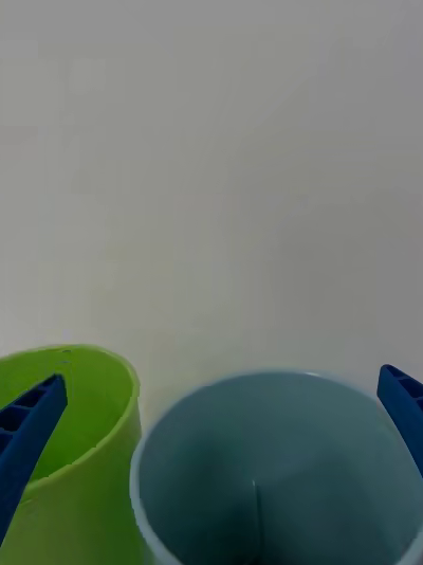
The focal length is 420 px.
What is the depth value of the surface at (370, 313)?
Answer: The depth is 30.4 centimetres.
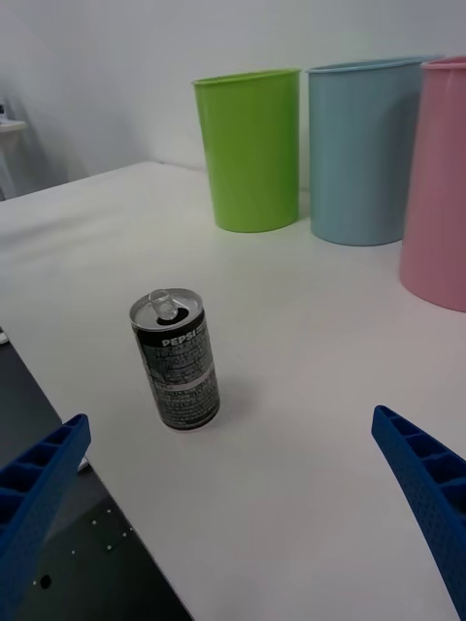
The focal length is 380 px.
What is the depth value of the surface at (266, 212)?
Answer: The depth is 61.2 centimetres.
